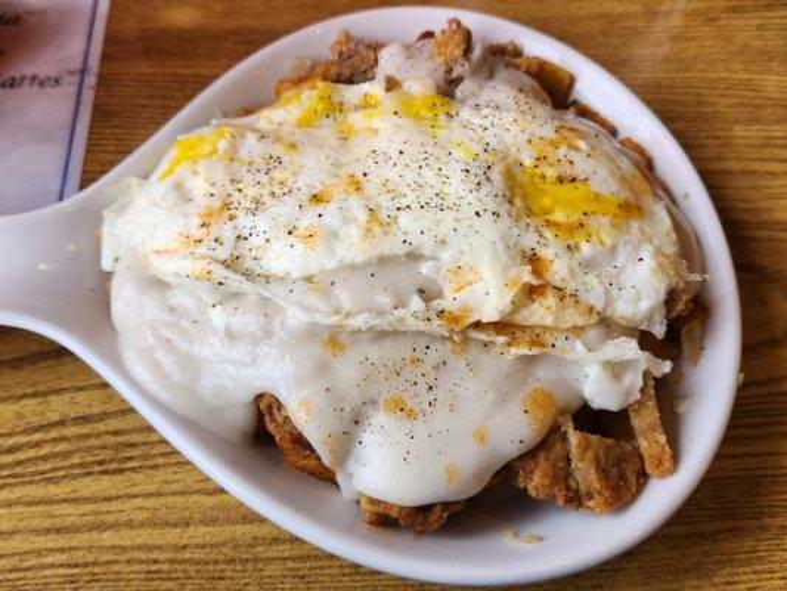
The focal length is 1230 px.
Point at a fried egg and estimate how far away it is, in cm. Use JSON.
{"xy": [394, 277], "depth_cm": 37.0}
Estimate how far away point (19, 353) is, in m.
0.415
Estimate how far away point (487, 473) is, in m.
0.360
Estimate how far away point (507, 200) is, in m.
0.375
